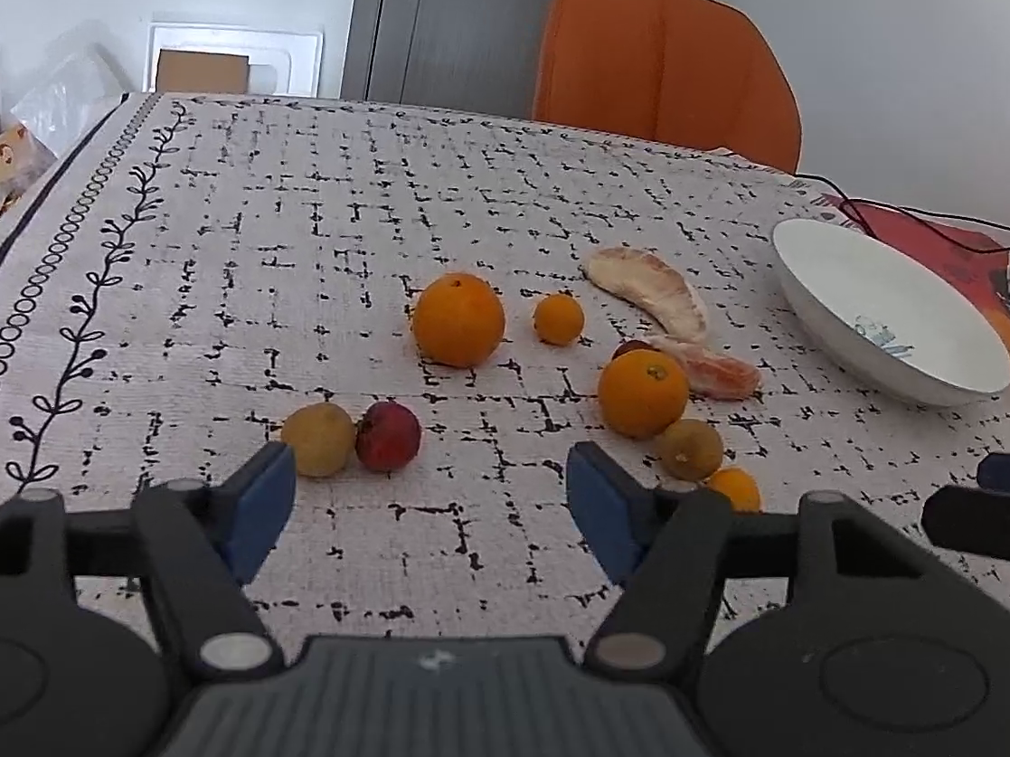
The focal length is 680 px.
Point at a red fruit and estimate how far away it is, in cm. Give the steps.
Location: (388, 436)
Edges: (366, 466), (408, 409)
Size in pixels = √((408 - 366)² + (466 - 409)²) = 71 px
Real size ≈ 2.6 cm
Distance from the camera = focal length × real size / size in pixels = 680 × 2.6 / 71 = 24.9 cm
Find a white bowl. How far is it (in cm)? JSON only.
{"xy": [891, 322], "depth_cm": 41.5}
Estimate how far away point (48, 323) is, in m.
0.267
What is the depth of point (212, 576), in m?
0.072
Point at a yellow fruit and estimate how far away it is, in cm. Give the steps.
Location: (639, 387)
Edges: (643, 350), (643, 438)
Size in pixels = 438 - 350 = 88 px
Real size ≈ 3.7 cm
Distance from the camera = focal length × real size / size in pixels = 680 × 3.7 / 88 = 28.6 cm
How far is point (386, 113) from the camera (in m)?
0.577
